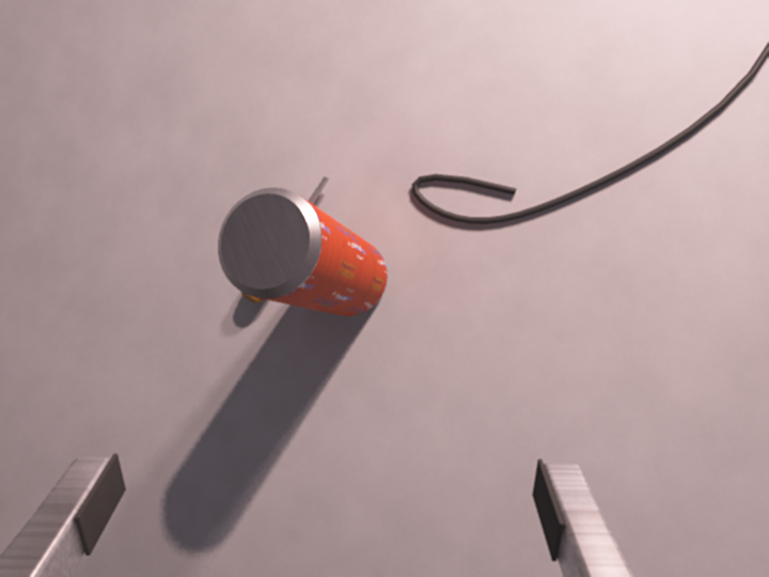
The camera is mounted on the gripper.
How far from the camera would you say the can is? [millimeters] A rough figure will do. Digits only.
264
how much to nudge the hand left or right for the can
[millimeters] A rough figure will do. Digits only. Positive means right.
-29
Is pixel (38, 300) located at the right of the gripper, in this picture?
no
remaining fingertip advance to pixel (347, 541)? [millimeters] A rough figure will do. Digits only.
187
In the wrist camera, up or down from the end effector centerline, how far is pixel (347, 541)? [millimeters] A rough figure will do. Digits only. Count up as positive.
-232
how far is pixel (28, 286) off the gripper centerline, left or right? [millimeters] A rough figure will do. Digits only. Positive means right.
-276
